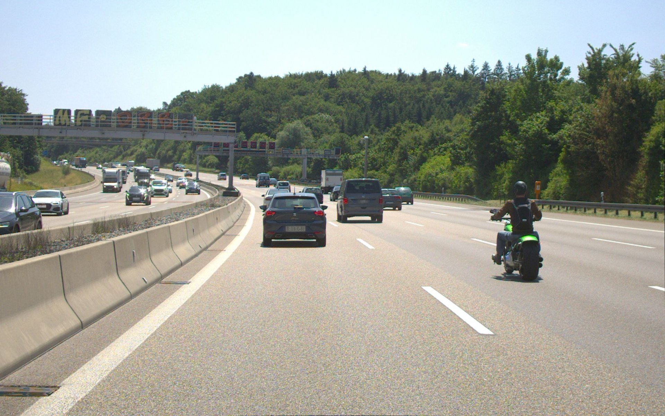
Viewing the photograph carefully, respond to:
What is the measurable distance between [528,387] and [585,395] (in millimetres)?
485

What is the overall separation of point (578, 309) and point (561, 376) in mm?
5565

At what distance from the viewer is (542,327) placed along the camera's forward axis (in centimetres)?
1302

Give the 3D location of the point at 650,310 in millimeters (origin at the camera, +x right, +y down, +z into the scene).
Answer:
(3979, 1316, 14761)

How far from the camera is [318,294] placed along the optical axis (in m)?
16.8

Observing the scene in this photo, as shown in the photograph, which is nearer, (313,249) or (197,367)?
(197,367)

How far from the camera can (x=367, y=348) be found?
11221 mm

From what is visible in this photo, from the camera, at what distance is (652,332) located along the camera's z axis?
12.5 metres

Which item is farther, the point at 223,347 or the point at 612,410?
the point at 223,347

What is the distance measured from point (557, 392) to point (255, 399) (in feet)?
7.48

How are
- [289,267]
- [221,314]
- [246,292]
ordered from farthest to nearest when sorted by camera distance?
[289,267]
[246,292]
[221,314]

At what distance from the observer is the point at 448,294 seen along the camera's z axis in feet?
55.6

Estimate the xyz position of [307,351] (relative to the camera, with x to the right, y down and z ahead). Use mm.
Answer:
(-216, 1363, 11084)

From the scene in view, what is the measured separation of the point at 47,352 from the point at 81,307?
2.10m

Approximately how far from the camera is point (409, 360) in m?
10.5

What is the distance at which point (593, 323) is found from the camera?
1341 cm

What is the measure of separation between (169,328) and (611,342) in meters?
4.66

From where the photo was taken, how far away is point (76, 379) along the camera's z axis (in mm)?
9399

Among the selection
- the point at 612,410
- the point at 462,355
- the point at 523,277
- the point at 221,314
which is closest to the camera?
the point at 612,410

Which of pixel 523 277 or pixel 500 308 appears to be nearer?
pixel 500 308

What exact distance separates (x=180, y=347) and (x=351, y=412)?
3.53 m

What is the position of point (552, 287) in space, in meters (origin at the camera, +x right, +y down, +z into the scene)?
(3.41, 1.27, 18.18)

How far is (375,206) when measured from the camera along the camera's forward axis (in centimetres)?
5182
